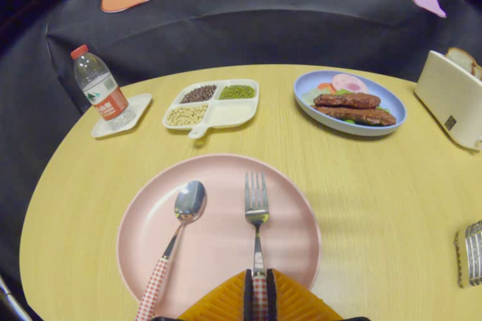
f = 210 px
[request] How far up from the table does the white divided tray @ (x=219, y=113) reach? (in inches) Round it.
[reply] 1 inch.
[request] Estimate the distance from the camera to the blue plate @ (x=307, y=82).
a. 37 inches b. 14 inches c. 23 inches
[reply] b
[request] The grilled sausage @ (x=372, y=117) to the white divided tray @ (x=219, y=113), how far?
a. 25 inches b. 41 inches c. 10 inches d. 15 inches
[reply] c
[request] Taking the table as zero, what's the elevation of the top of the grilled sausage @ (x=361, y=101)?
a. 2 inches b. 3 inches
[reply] a
